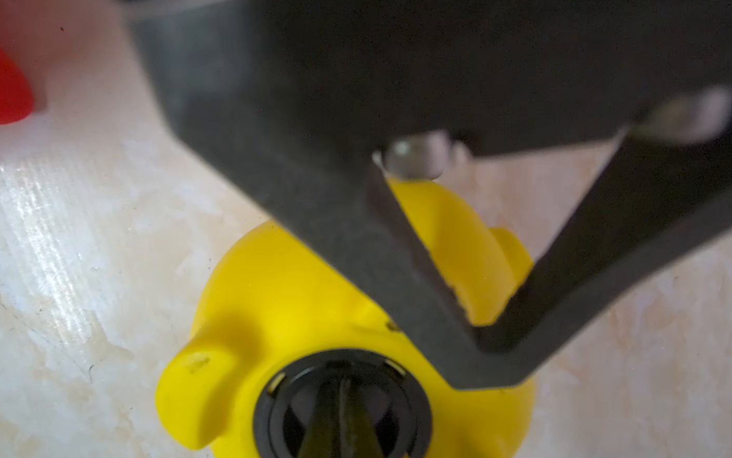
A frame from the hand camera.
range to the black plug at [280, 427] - 9.4 cm
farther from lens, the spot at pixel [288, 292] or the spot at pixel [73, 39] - the spot at pixel [73, 39]
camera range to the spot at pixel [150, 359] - 16.8 cm
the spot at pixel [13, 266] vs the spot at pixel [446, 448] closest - the spot at pixel [446, 448]
